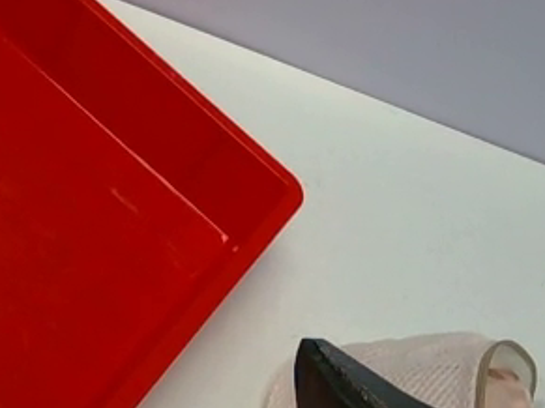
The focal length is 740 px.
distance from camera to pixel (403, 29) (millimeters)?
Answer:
741 mm
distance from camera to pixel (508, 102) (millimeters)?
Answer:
833 mm
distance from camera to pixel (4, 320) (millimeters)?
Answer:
434 mm
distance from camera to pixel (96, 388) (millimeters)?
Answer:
442 mm
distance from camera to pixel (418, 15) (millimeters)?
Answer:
731 mm
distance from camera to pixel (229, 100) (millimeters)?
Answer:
678 mm
